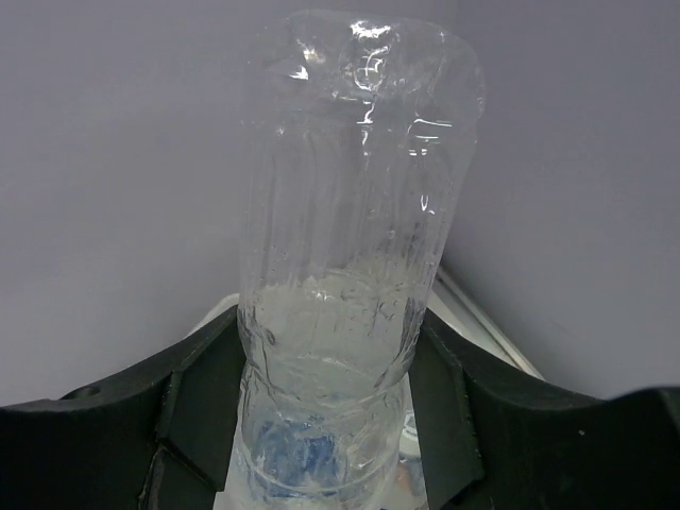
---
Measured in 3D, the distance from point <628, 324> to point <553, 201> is 13.9 centimeters.
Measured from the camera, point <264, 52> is 35.5 centimeters away.
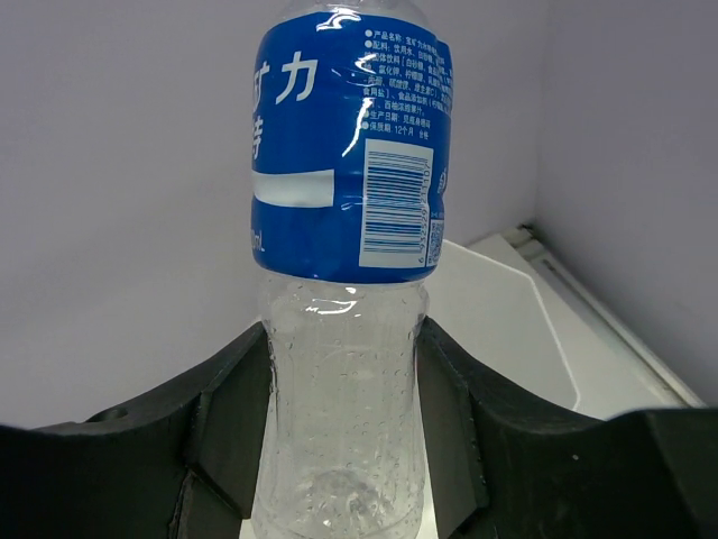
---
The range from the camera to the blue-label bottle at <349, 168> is 10.4 centimeters.
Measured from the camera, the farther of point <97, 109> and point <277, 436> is point <97, 109>.
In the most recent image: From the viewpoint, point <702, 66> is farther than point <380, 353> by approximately 20.7 centimeters.
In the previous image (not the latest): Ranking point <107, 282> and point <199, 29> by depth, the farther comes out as point <107, 282>.
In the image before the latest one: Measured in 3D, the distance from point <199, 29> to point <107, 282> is 27.0 centimeters.
